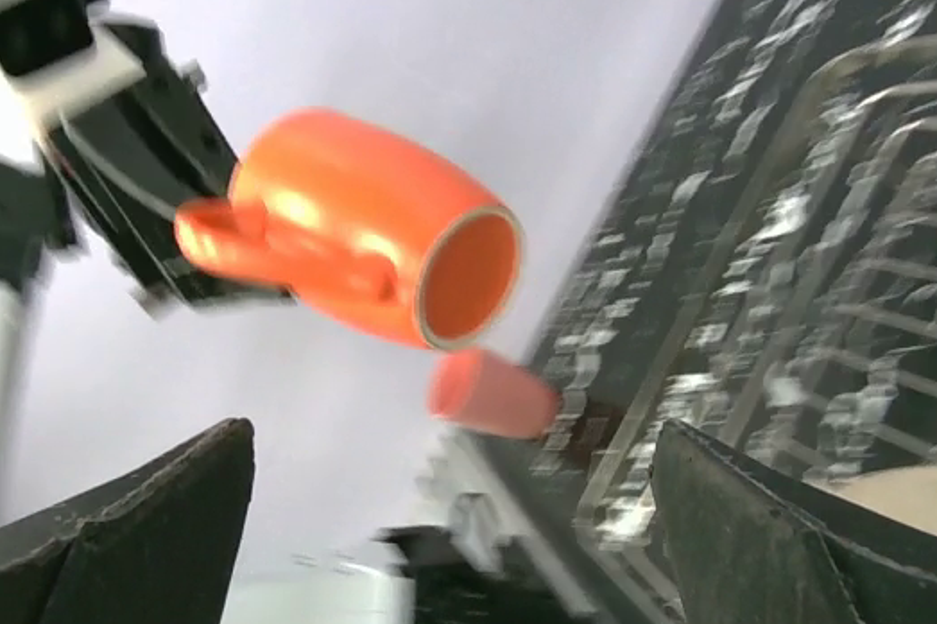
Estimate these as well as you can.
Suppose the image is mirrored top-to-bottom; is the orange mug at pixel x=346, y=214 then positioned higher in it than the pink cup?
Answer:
no
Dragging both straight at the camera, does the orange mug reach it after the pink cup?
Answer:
no
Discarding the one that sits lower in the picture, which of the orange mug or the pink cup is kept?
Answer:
the orange mug
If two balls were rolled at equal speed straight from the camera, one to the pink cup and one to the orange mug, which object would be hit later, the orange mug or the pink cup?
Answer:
the pink cup
